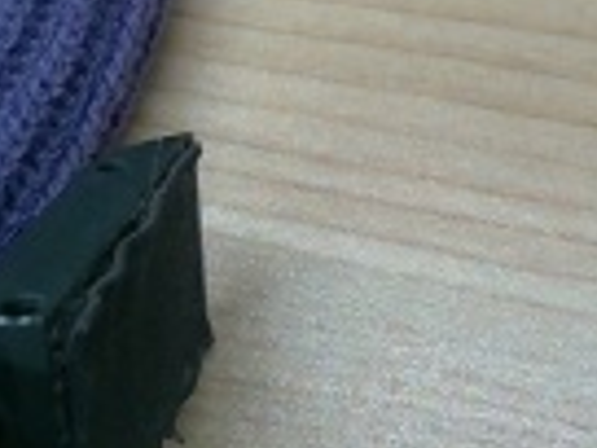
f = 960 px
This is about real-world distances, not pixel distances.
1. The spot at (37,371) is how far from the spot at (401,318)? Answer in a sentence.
Measured in 3D, the distance from the spot at (401,318) to the spot at (37,371) is 0.052 m.
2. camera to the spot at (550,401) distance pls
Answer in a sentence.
The camera is separated from the spot at (550,401) by 0.103 m.
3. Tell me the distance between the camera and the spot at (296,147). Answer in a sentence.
The z-distance from the camera to the spot at (296,147) is 0.119 m.
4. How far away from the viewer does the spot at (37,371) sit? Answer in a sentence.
Relative to the camera, the spot at (37,371) sits at a depth of 0.066 m.
